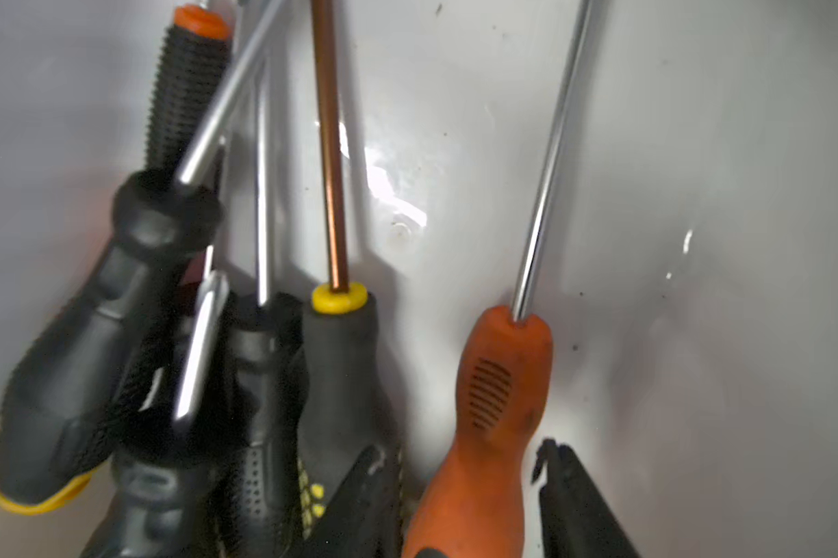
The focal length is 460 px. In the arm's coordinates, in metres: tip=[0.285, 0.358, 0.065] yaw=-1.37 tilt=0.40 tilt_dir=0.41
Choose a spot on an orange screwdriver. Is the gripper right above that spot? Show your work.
Orange screwdriver: pixel (503, 385)
Spot straight below the gripper: (468, 438)
Gap right in the image ≈ 0.009 m
Gap up in the image ≈ 0.014 m
Image right, in the arm's axes = (cos(yaw), sin(yaw)) = (cos(-1.37), sin(-1.37)) = (0.199, -0.980)
Image up, in the arm's axes = (-sin(yaw), cos(yaw)) = (0.980, 0.199)
Move = gap right × image right + gap up × image up = 0.009 × (0.199, -0.980) + 0.014 × (0.980, 0.199) = (0.016, -0.006) m
Goal = tip + move = (0.285, 0.358) + (0.016, -0.006) = (0.301, 0.352) m
Distance to move = √(0.016² + (-0.006)²) = 0.017 m
Lined up (within 0.02 m)? 0.017 < 0.02, so yes
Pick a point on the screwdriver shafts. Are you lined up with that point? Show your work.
Screwdriver shafts: pixel (268, 16)
Spot straight below the gripper: (468, 438)
Gap right in the image ≈ -0.040 m
Gap up in the image ≈ 0.089 m
Image right, in the arm's axes = (cos(yaw), sin(yaw)) = (cos(-1.37), sin(-1.37)) = (0.199, -0.980)
Image up, in the arm's axes = (-sin(yaw), cos(yaw)) = (0.980, 0.199)
Move = gap right × image right + gap up × image up = -0.040 × (0.199, -0.980) + 0.089 × (0.980, 0.199) = (0.079, 0.057) m
Goal = tip + move = (0.285, 0.358) + (0.079, 0.057) = (0.364, 0.415) m
Distance to move = √(0.079² + 0.057²) = 0.097 m
Lined up (within 0.02 m)? 0.097 ≥ 0.02, so no
